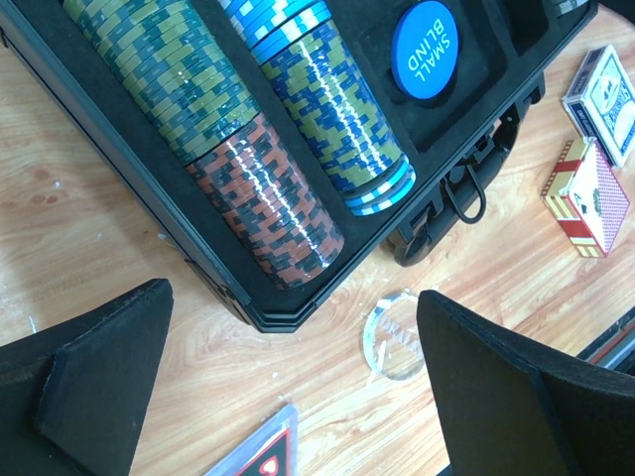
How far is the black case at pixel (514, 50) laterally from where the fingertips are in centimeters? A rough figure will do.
13 cm right
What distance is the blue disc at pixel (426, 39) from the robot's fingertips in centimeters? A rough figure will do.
17 cm
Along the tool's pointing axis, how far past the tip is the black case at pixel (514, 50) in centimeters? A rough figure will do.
17 cm
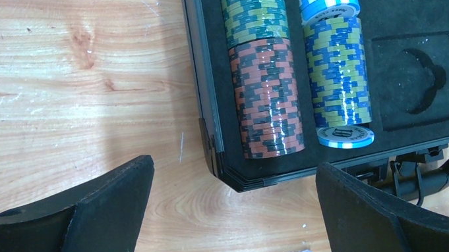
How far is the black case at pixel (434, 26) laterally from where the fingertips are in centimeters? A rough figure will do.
15 cm right
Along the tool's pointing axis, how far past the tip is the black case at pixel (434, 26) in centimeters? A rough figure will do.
12 cm
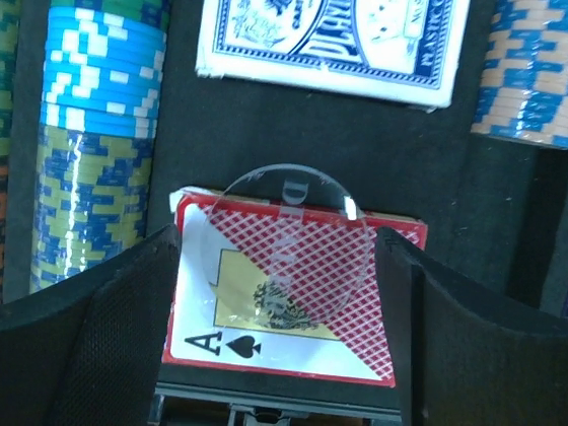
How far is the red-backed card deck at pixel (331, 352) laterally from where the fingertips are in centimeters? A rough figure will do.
2 cm right
